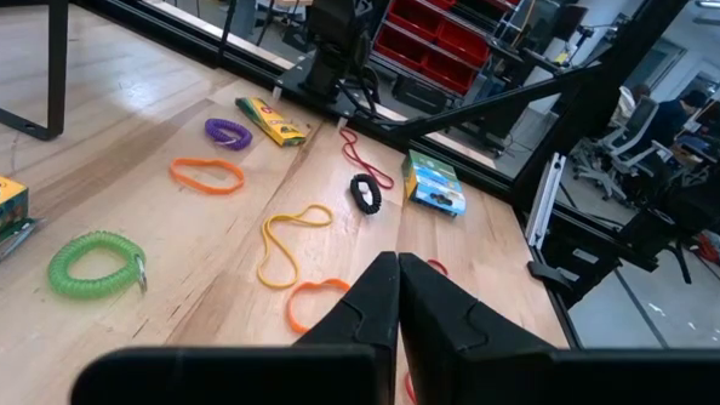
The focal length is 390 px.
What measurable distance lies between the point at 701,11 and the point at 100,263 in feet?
18.20

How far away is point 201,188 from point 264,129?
0.15 m

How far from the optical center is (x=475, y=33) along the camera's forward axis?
3.72 metres

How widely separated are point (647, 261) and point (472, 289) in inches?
18.30

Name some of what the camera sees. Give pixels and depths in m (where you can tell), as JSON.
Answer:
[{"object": "green coil", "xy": [93, 262], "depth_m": 0.247}, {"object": "black ring", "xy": [365, 192]}]

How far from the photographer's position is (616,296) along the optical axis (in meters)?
2.51

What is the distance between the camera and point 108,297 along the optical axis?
0.765 feet

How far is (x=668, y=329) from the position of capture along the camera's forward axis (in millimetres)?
2437

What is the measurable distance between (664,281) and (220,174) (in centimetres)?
376.9

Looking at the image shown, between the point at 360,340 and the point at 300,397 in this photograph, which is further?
the point at 360,340

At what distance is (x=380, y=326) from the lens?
0.213 feet

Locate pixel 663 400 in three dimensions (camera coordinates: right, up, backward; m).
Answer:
(0.028, -0.018, -0.035)

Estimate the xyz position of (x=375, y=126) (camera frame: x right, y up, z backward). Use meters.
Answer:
(0.023, 0.117, -0.608)

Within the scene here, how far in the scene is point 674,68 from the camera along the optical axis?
155.00 inches

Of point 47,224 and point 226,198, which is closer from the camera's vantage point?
point 47,224

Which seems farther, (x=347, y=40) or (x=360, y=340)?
(x=347, y=40)

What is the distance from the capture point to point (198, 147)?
400 millimetres

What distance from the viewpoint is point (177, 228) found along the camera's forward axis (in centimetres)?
30.0
